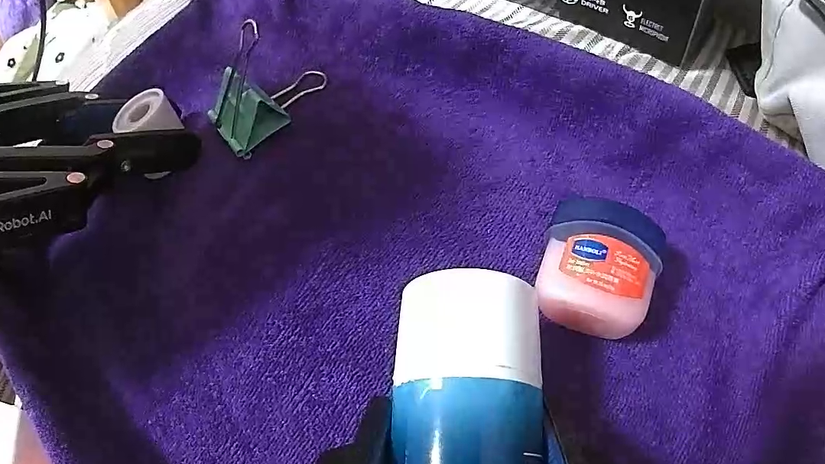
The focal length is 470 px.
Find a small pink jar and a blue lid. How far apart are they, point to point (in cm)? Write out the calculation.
Small pink jar: pixel (602, 263), depth ~ 12.5 cm
Blue lid: pixel (606, 211), depth ~ 13.1 cm
Difference in the image plane ~ 1.6 cm
Depth difference = 13.1 - 12.5 = 0.6 cm
Straight-line distance = sqrt(difference in the image plane**2 + depth difference**2) = sqrt(1.6**2 + 0.6**2) = 1.7 cm
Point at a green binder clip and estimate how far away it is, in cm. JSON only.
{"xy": [245, 115], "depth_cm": 16.8}
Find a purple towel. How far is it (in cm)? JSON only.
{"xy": [203, 339], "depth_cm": 14.2}
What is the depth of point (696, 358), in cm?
12.9
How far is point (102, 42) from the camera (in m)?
0.27
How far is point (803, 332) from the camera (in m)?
0.11
